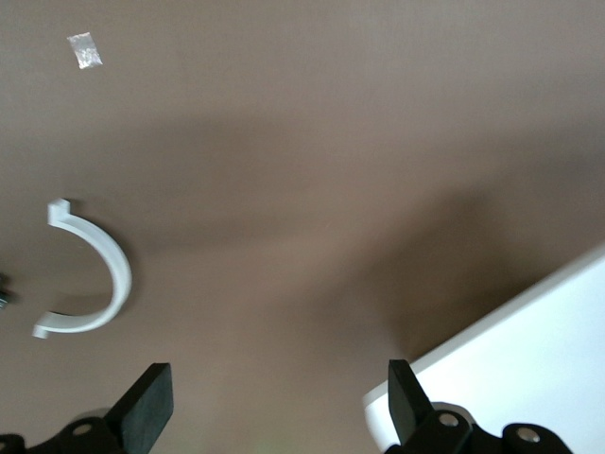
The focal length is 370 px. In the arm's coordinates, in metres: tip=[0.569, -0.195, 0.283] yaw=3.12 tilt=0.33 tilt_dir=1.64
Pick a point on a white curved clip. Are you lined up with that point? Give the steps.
White curved clip: pixel (60, 217)
Where the gripper would land: (287, 184)
Offset right in the picture ≈ -0.265 m
Offset up in the picture ≈ -0.027 m
Picture right, in the arm's axes = (cos(yaw), sin(yaw)) = (cos(3.12), sin(3.12)) = (-1.000, 0.022)
Picture up, in the arm's axes = (-sin(yaw), cos(yaw)) = (-0.022, -1.000)
Move = offset right · picture right + offset up · picture up = -0.265 · (-1.000, 0.022) + (-0.027) · (-0.022, -1.000) = (0.266, 0.021) m
Target = tip + move = (0.569, -0.195) + (0.266, 0.021) = (0.835, -0.174) m
Length of the move = √(0.266² + 0.021²) = 0.267 m
Lined up (within 0.02 m)? 0.267 ≥ 0.02, so no
